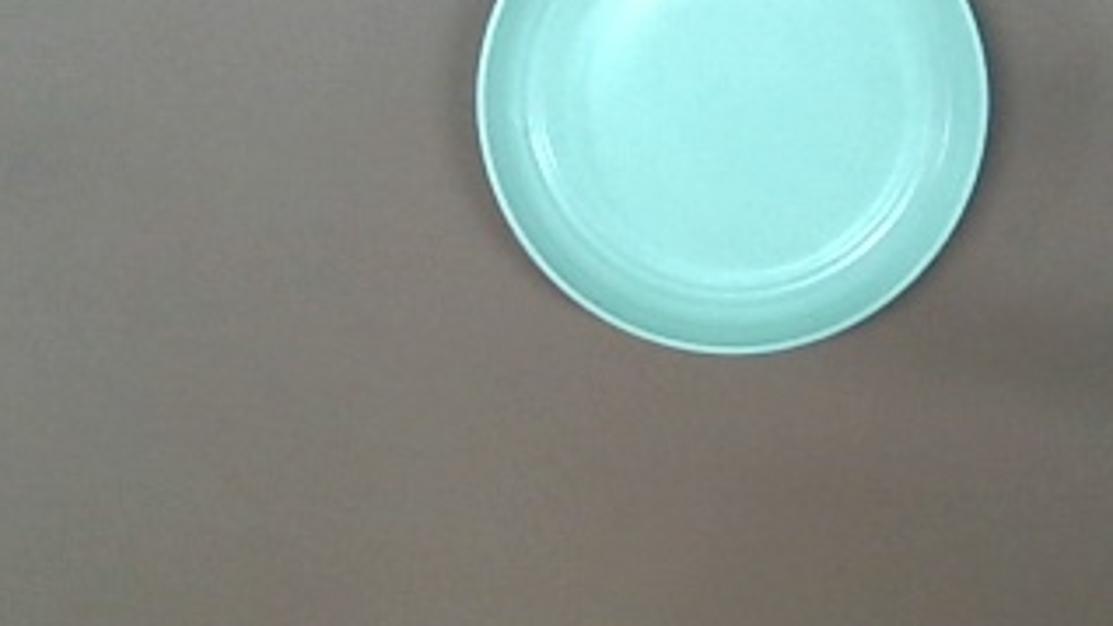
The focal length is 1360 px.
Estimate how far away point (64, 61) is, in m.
0.559
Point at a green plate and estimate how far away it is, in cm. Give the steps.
Location: (733, 61)
Opposite edges: (481, 101), (985, 101)
Apparent span = 985 - 481 = 504 px
Real span ≈ 19.7 cm
Depth = focal length * real span / apparent span = 1360 * 19.7 / 504 = 53.2 cm
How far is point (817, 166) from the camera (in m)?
0.554
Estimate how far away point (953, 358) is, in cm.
57.6
